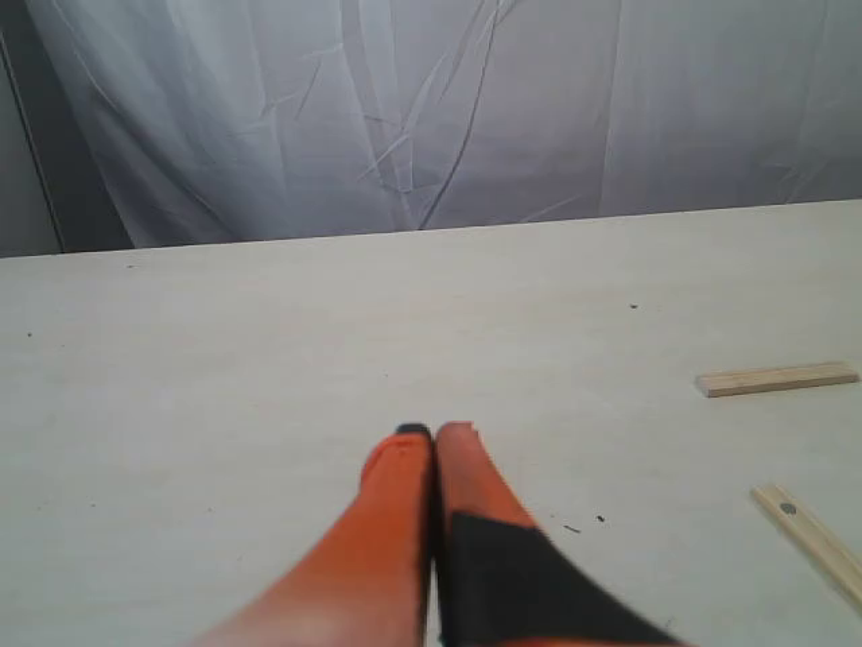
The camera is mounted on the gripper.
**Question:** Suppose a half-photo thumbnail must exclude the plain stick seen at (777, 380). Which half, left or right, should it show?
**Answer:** Left

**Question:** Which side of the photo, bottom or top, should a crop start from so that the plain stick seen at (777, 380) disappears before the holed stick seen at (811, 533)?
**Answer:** Top

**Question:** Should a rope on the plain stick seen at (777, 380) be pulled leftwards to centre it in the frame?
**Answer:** Yes

